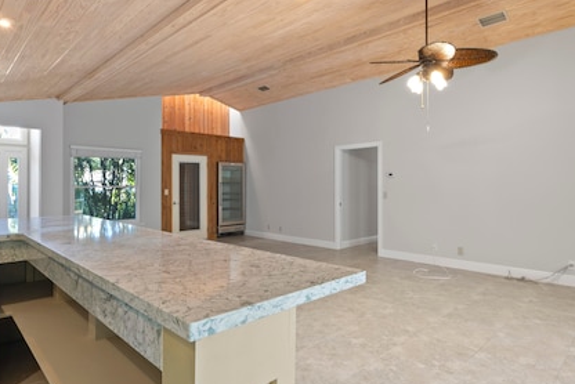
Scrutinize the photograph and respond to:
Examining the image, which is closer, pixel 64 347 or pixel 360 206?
pixel 64 347

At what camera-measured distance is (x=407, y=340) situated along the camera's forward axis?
2.97 meters

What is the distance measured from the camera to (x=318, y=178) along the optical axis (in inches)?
291

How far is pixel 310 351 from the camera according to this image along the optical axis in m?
2.80

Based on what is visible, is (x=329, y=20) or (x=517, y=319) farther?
(x=329, y=20)

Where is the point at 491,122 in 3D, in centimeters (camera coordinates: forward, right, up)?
(507, 284, 97)

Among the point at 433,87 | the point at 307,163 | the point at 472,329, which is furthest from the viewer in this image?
the point at 307,163

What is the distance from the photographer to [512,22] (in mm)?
4352

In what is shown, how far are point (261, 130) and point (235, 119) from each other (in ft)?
3.40

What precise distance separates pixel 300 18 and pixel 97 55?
205 cm

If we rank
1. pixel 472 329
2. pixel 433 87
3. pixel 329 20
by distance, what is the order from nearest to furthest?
pixel 472 329 < pixel 329 20 < pixel 433 87

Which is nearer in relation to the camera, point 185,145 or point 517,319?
point 517,319

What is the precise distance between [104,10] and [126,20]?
13.6 inches

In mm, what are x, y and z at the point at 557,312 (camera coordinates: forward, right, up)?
(3560, 2635, -1178)

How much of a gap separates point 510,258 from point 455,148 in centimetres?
171

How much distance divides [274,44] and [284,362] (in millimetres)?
4474

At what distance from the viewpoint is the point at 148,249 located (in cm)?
131

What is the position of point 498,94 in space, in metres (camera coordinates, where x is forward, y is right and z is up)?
(5.01, 2.89, 1.34)

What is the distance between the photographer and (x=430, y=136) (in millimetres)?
5708

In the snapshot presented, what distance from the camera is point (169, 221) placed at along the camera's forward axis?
774cm

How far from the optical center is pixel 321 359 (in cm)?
267

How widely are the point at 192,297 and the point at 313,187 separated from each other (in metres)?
6.80

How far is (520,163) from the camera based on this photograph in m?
4.83
